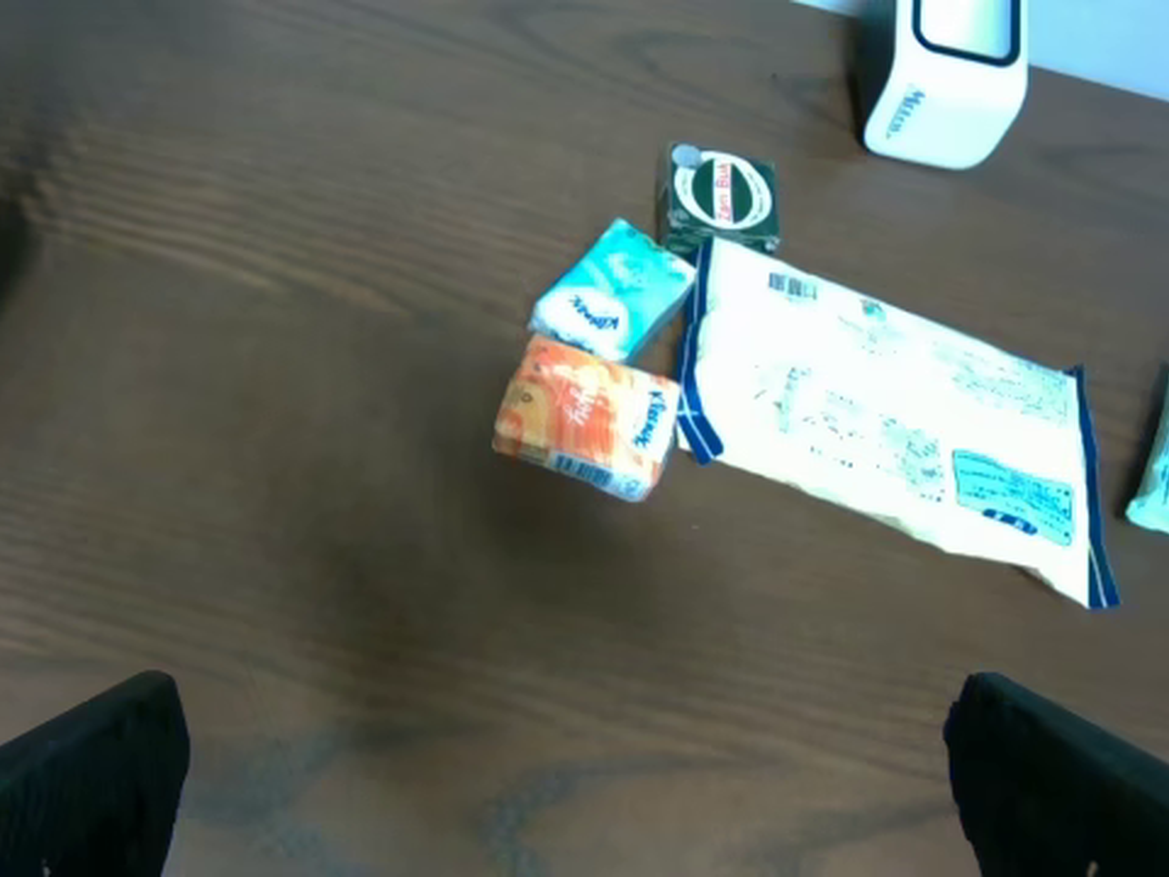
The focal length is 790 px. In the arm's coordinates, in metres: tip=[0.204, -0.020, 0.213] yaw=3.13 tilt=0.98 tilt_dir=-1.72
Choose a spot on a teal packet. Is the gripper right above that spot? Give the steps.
Teal packet: pixel (617, 295)
Where the gripper would land: (432, 823)
Gap right in the image ≈ 0.066 m
Gap up in the image ≈ 0.223 m
Image right, in the arm's axes = (cos(yaw), sin(yaw)) = (cos(3.13), sin(3.13)) = (-1.000, 0.012)
Image up, in the arm's axes = (-sin(yaw), cos(yaw)) = (-0.012, -1.000)
Move = gap right × image right + gap up × image up = 0.066 × (-1.000, 0.012) + 0.223 × (-0.012, -1.000) = (-0.069, -0.222) m
New position = tip + move = (0.204, -0.020) + (-0.069, -0.222) = (0.135, -0.242) m
Length of the move = √((-0.069)² + (-0.222)²) = 0.232 m
Lined up (within 0.02 m)? 0.232 ≥ 0.02, so no
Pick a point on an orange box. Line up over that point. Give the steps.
Orange box: pixel (585, 422)
Where the gripper would land: (432, 823)
Gap right in the image ≈ 0.051 m
Gap up in the image ≈ 0.157 m
Image right, in the arm's axes = (cos(yaw), sin(yaw)) = (cos(3.13), sin(3.13)) = (-1.000, 0.012)
Image up, in the arm's axes = (-sin(yaw), cos(yaw)) = (-0.012, -1.000)
Move = gap right × image right + gap up × image up = 0.051 × (-1.000, 0.012) + 0.157 × (-0.012, -1.000) = (-0.053, -0.156) m
New position = tip + move = (0.204, -0.020) + (-0.053, -0.156) = (0.151, -0.176) m
Length of the move = √((-0.053)² + (-0.156)²) = 0.165 m
Lined up before moving (within 0.02 m)? 0.165 ≥ 0.02, so no
